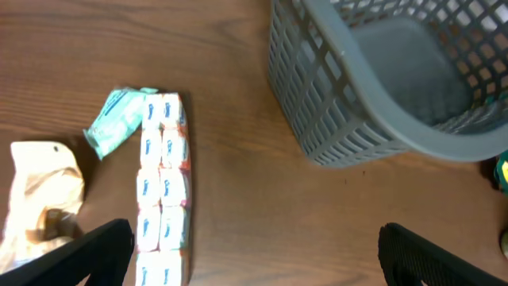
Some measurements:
Along the tool axis, the teal packet at (117, 122) sits beyond the tool tip by 28.7 centimeters.
Aligning the TCP with the teal packet at (117, 122) requires a shift to the left.
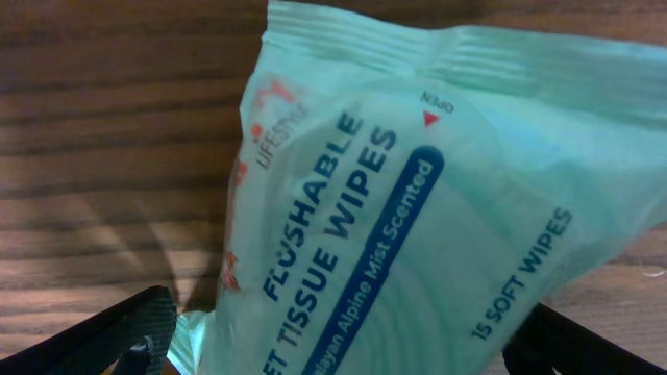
Aligning the TCP with the teal packet at (450, 172) requires a shift to the right.
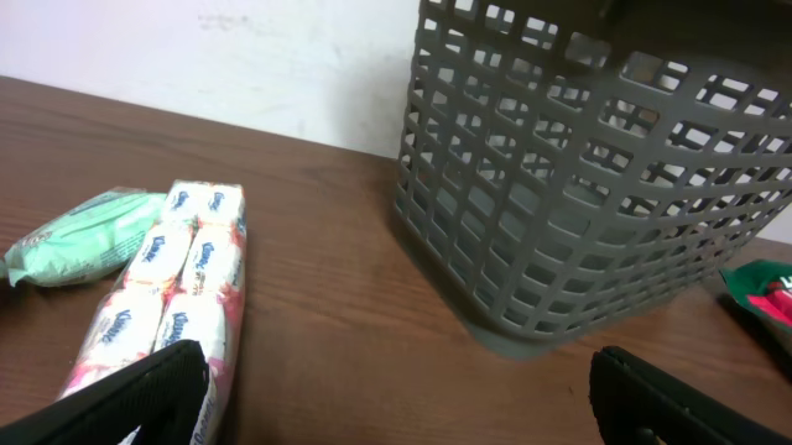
Aligning the TCP with the teal packet at (83, 245) requires a shift to the left.
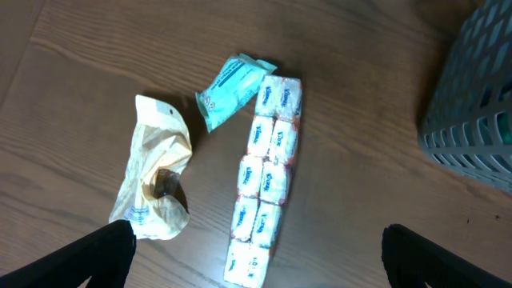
Aligning the TCP with the teal packet at (234, 88) requires a shift to the left.
